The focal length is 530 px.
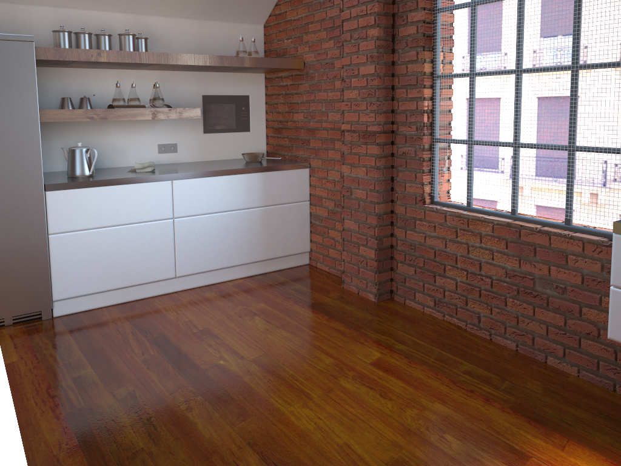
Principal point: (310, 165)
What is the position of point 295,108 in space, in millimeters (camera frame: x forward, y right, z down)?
(4542, -132, -484)

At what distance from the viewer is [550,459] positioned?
6.56ft

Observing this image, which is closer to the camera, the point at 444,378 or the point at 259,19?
the point at 444,378

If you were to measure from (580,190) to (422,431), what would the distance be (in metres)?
4.66

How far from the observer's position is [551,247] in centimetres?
269

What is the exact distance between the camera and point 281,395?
2.47m

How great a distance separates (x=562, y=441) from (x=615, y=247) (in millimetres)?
793

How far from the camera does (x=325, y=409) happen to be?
92.6 inches

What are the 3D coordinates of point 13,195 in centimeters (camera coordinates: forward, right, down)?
(321, -179, 18)

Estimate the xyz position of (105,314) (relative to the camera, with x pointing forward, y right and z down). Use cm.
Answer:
(346, -133, 97)

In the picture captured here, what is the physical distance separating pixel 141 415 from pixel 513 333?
193 centimetres

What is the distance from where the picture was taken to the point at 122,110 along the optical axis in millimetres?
3590

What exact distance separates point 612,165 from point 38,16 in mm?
5637

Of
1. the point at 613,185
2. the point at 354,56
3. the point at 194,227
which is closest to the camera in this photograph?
the point at 354,56

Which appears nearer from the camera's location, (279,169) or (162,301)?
(162,301)

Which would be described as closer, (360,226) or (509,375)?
(509,375)

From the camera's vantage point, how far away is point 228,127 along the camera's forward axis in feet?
15.6

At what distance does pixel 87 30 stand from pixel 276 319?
257 cm

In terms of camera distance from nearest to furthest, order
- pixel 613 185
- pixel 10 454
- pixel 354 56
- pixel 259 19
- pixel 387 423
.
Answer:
pixel 10 454
pixel 387 423
pixel 354 56
pixel 259 19
pixel 613 185

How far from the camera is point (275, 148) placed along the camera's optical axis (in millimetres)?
4874

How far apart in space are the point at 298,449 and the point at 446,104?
7.28 ft

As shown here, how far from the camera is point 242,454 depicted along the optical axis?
2.05 meters

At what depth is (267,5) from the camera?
4.66 metres
